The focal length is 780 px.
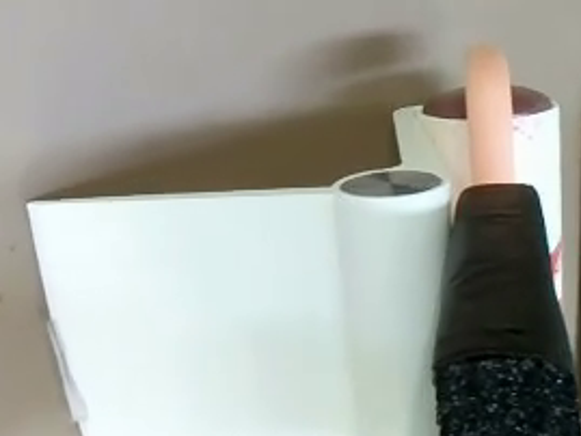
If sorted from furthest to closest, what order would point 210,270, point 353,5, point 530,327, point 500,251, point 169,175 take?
point 353,5 > point 169,175 > point 210,270 > point 500,251 > point 530,327

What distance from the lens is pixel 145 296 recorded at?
7.85 inches

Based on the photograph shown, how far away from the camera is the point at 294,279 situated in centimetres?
18.5

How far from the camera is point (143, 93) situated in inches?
8.53

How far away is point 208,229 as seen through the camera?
0.189m

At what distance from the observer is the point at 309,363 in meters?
0.190

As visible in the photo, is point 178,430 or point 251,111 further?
point 251,111

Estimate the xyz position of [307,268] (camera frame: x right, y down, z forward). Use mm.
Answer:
(4, 12, 184)

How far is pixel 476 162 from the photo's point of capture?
0.632 feet

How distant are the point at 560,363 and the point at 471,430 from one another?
1.6cm

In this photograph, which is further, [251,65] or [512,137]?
[251,65]

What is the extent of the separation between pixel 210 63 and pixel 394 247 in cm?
9.4

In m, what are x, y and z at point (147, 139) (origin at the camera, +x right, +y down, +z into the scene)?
(-0.041, -0.022, 0.220)

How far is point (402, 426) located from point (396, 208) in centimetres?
5.2

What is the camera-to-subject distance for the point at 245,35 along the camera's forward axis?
0.229m

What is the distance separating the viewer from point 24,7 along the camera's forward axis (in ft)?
0.635

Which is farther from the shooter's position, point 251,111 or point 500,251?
point 251,111

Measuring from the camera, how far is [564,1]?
299 millimetres

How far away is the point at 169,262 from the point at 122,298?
1.9 centimetres

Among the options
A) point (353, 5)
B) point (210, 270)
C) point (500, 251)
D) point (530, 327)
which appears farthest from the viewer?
point (353, 5)

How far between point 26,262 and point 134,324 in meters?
0.035

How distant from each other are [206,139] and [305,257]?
6.3cm

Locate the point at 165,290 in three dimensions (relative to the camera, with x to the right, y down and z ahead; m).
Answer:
(-0.032, 0.018, 0.197)
